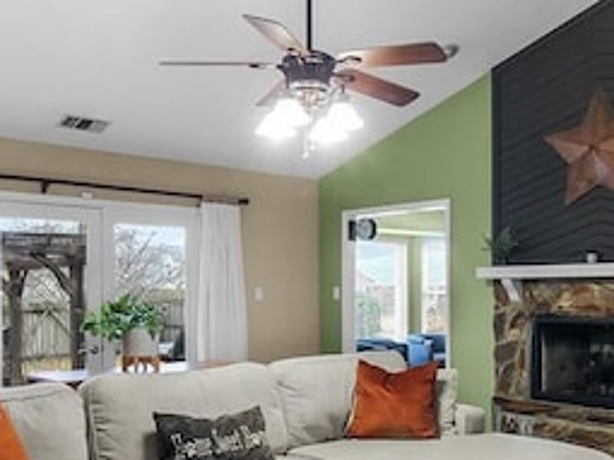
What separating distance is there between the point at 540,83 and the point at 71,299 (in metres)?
3.94

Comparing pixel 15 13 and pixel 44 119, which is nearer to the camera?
pixel 15 13

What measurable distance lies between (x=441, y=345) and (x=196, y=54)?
573 centimetres

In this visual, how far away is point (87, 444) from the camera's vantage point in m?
3.25

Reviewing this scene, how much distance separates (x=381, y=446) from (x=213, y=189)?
3445 mm

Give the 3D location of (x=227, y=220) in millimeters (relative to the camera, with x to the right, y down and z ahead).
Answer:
(-675, -58, 6577)

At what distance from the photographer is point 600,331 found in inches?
199

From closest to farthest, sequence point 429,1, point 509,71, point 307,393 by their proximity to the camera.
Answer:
point 307,393, point 429,1, point 509,71

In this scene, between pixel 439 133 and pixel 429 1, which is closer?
pixel 429 1

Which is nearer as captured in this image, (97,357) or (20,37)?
(20,37)

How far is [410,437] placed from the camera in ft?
12.8

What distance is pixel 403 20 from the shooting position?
16.3ft

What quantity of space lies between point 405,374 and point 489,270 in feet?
5.61

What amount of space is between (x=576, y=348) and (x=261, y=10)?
10.4 ft

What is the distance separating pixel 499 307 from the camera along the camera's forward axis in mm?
5616

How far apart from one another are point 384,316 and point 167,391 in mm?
7604

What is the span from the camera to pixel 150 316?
5.06 meters

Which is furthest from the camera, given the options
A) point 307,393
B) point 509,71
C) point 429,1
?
point 509,71

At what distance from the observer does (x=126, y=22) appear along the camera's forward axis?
4.54 metres

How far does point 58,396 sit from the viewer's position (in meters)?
3.27

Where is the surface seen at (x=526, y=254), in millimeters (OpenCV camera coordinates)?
(1661, 192, 5457)

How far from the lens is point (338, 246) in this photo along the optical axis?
7073 mm

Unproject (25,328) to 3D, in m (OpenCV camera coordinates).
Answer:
(-2.08, 0.76, 5.62)
